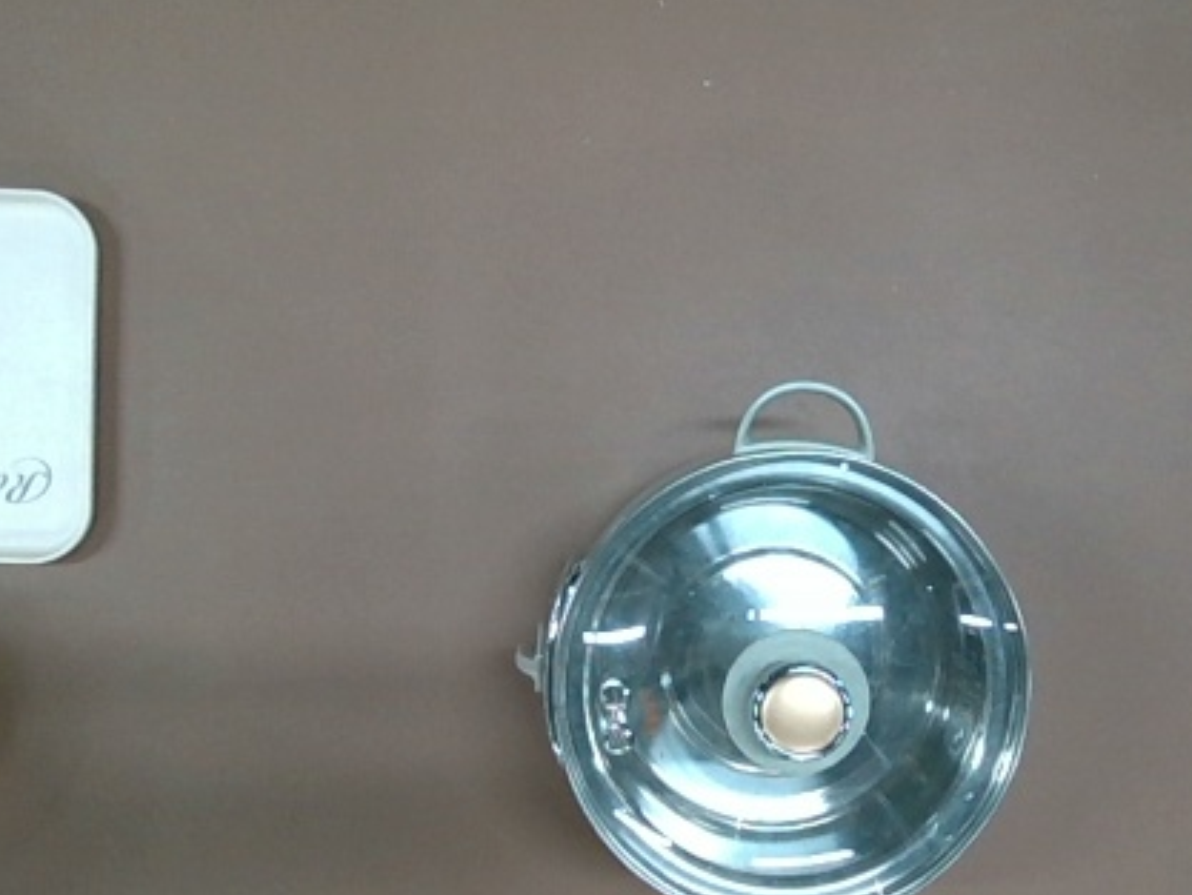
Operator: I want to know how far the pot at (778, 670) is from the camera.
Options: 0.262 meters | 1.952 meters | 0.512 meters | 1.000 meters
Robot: 0.512 meters
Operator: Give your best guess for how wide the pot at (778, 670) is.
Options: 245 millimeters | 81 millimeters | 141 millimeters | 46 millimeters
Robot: 245 millimeters
